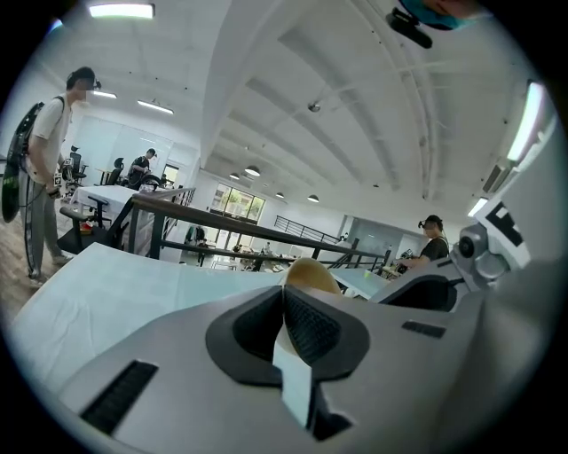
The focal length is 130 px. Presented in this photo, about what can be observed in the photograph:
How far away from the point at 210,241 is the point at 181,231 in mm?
4654

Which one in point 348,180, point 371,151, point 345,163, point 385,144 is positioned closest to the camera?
point 385,144

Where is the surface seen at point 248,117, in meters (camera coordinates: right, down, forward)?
(-1.004, -3.121, 3.319)

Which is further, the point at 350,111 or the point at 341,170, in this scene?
the point at 341,170

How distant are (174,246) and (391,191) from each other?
6.114 meters

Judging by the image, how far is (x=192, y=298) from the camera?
1.335ft

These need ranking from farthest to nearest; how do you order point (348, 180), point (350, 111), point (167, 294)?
point (348, 180) → point (350, 111) → point (167, 294)

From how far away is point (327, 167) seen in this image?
4.955 metres

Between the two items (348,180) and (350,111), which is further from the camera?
(348,180)

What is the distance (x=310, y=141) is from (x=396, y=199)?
3.765 m

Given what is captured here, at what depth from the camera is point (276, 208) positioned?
6.987m

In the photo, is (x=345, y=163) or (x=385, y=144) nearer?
(x=385, y=144)

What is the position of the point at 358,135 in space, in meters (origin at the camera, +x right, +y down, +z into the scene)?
(1.951, -2.207, 2.760)

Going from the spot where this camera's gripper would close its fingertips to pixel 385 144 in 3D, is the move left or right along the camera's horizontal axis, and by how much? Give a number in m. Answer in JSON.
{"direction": "right", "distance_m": 2.580}

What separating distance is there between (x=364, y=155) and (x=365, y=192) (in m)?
1.867

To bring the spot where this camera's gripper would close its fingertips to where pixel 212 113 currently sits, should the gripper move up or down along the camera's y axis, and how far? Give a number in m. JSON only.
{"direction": "up", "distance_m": 1.578}

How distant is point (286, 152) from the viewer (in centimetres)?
461.2

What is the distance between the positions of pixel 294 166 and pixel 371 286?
5437 millimetres

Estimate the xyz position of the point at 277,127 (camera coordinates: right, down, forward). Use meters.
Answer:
(-0.135, -2.850, 3.514)

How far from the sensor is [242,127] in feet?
12.451

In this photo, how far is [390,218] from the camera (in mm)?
4150

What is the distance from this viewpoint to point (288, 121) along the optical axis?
3164mm

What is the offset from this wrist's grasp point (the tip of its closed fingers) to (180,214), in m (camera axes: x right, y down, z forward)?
(-0.570, -0.098, 0.531)

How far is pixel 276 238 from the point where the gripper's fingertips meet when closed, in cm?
94.5

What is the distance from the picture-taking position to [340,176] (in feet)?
17.231

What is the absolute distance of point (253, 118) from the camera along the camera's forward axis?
10.848 feet

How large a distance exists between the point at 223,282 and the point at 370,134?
12.082 feet
